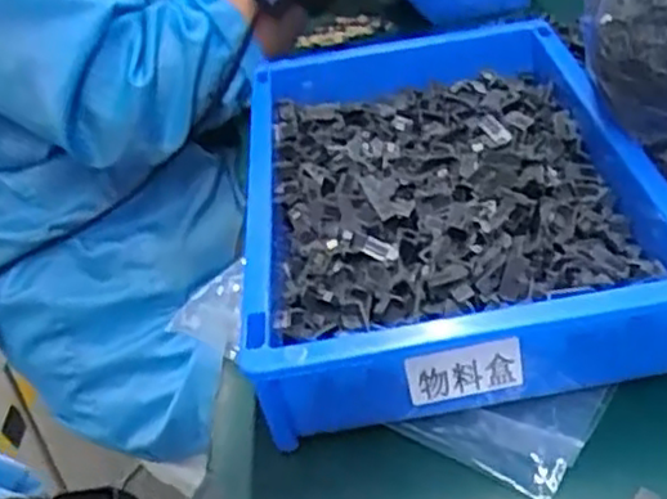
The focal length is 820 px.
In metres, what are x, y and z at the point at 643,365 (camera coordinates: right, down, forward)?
(0.141, 0.053, 0.366)

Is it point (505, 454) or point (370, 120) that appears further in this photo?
point (370, 120)

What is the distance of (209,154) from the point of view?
773mm

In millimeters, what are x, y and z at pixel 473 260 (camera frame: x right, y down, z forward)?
(70, 5, 406)

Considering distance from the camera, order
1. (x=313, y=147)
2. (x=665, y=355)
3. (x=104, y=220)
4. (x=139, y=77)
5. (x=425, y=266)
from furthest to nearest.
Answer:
(x=104, y=220) → (x=139, y=77) → (x=313, y=147) → (x=425, y=266) → (x=665, y=355)

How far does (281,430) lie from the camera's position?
376mm

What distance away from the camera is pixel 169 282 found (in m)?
0.727

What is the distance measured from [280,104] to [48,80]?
164 millimetres

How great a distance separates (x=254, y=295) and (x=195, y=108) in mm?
299

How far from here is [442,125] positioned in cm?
52.1

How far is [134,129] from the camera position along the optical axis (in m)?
0.627

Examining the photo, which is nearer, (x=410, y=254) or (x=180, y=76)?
(x=410, y=254)

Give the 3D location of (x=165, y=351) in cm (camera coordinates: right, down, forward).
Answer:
(-14.7, 9.0, 73.6)

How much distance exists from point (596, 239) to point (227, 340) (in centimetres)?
20.5

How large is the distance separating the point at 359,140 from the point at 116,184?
10.97 inches

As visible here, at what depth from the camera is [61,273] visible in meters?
0.735

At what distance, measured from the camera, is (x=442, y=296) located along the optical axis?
15.23 inches

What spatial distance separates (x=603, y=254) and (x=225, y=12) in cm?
36.3

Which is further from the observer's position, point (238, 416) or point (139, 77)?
point (139, 77)

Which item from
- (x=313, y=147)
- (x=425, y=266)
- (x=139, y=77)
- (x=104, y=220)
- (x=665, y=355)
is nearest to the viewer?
(x=665, y=355)

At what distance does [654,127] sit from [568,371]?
0.130 m

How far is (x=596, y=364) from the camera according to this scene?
0.365 m

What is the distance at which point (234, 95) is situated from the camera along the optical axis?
2.158ft
